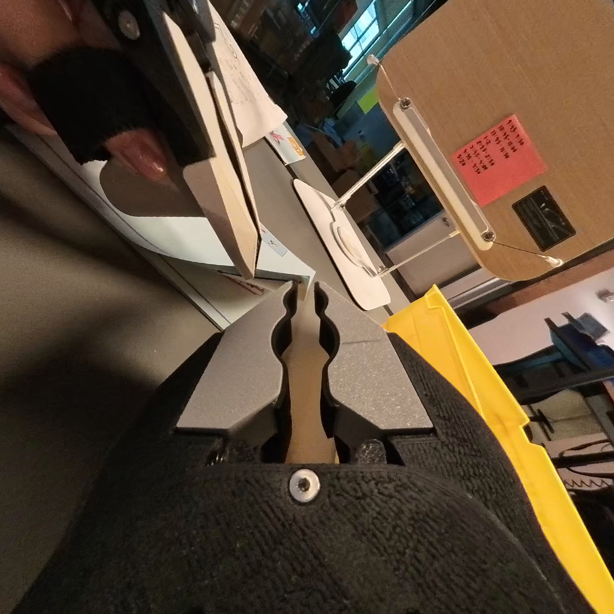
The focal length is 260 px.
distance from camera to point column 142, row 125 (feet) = 0.3
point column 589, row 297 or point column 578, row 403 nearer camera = point column 578, row 403
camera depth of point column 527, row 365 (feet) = 7.2
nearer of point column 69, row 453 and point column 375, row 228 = point column 69, row 453
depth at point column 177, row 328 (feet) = 0.5
